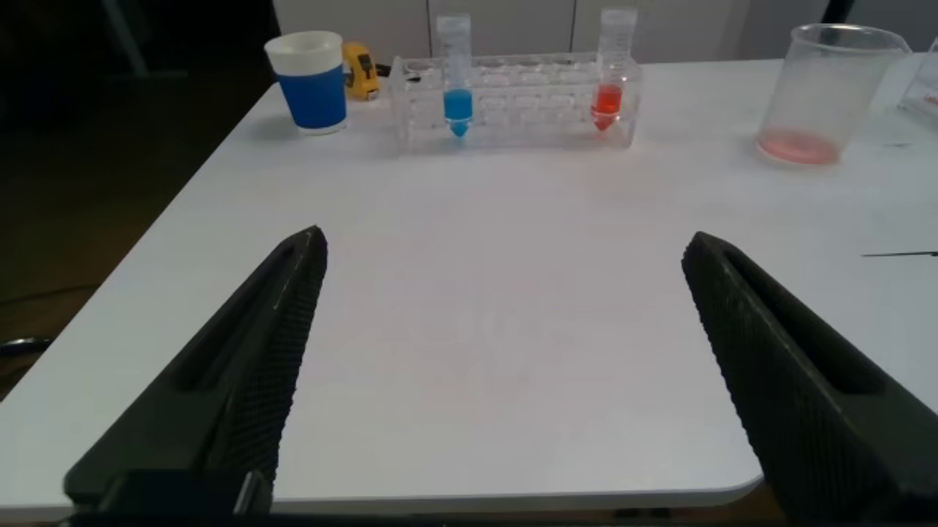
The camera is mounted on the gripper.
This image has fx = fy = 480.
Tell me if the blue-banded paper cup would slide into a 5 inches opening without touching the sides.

yes

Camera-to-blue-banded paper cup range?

roughly 18 inches

